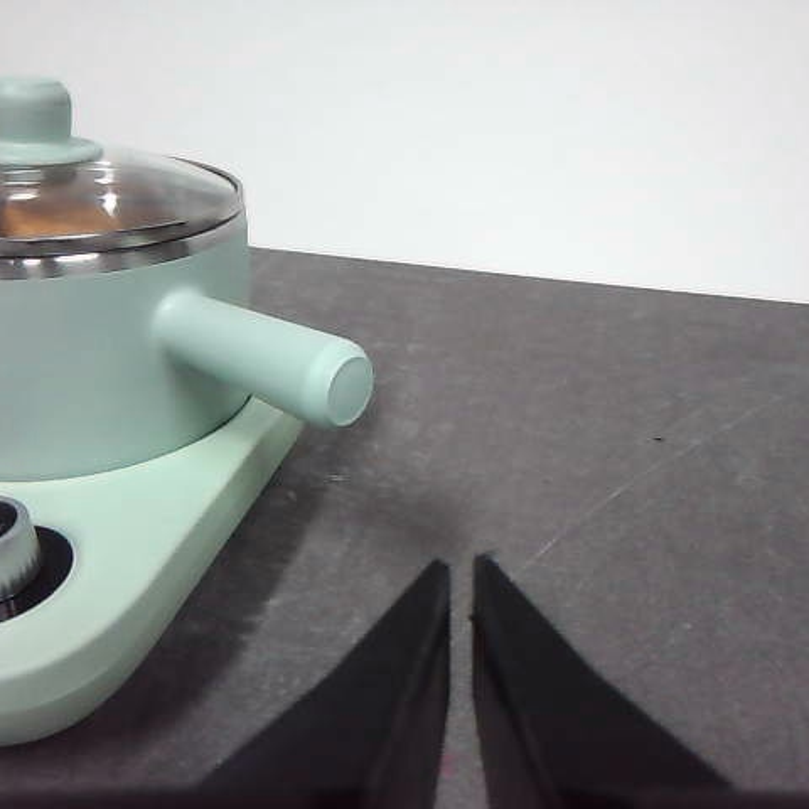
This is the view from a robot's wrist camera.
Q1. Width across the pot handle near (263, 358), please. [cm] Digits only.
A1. 2.9

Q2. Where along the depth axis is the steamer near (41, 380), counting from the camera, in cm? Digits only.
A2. 27.2

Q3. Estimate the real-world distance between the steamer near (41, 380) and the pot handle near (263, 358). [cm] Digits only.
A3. 8.3

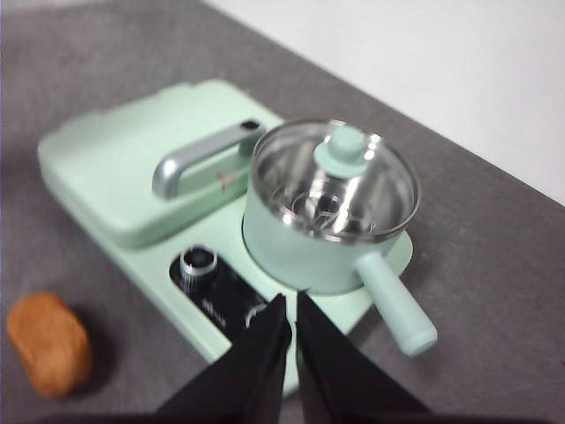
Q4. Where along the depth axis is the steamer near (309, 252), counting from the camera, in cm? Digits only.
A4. 33.3

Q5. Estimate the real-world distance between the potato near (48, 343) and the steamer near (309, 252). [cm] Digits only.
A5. 21.8

